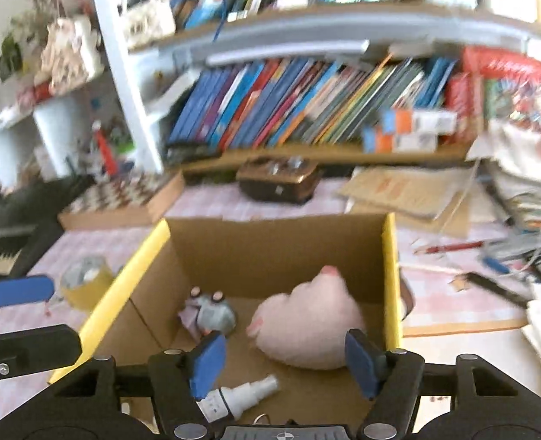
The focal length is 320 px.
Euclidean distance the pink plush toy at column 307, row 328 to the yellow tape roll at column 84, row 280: 371 millimetres
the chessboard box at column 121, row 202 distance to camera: 593 millimetres
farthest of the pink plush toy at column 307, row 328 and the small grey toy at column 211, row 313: the small grey toy
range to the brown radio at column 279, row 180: 524 millimetres
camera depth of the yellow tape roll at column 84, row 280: 435 millimetres
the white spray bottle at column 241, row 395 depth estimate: 241 millimetres
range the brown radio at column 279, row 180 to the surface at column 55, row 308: 426 millimetres
